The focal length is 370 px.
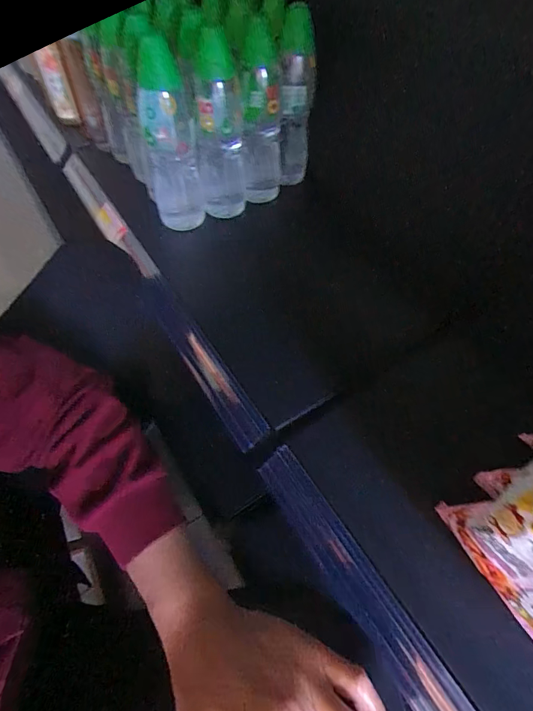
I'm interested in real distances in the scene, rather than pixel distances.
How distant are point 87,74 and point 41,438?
56.3 centimetres

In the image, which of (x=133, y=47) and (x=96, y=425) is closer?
(x=96, y=425)

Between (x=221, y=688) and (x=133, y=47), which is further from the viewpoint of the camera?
(x=133, y=47)

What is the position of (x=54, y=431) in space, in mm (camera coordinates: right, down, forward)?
(-183, 65, 321)

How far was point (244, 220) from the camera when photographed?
643 mm

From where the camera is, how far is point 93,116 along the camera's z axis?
64.9 cm

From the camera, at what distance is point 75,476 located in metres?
0.307

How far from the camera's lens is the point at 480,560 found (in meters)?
0.312

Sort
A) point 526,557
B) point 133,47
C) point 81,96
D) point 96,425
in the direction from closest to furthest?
1. point 526,557
2. point 96,425
3. point 133,47
4. point 81,96

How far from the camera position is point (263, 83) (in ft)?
1.873

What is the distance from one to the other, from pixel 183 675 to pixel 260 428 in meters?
0.228

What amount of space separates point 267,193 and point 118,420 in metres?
0.504

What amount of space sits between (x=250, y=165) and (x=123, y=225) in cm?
22.9

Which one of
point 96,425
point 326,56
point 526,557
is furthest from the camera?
point 326,56

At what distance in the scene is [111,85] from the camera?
1.727 feet

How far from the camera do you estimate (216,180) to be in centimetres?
59.0

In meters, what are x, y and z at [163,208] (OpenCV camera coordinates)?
(-0.167, -0.238, 0.606)

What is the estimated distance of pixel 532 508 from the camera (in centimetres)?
26.3

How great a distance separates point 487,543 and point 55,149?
3.050ft

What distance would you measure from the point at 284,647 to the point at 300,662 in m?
0.015

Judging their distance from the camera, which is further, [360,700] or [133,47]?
[133,47]

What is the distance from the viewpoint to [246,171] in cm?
61.8

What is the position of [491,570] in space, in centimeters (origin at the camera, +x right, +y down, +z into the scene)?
(18.5, 17.6, 30.5)
